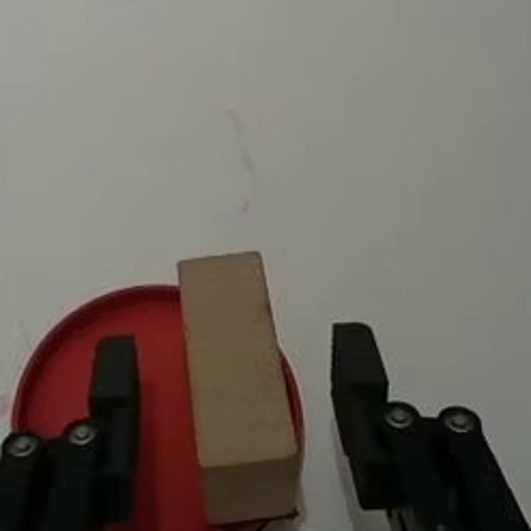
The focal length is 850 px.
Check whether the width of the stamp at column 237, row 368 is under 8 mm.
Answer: No
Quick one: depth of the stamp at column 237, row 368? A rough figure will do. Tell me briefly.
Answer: The distance from the camera to the stamp at column 237, row 368 is 161 mm.
